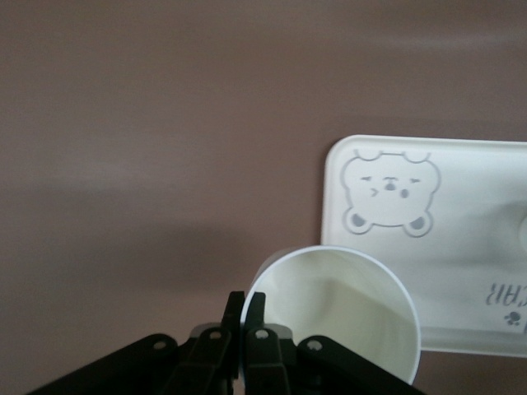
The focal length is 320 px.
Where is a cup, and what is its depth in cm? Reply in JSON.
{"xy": [335, 292], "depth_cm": 20.4}
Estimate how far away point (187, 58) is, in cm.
34.1
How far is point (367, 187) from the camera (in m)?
0.34
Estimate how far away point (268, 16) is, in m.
0.34
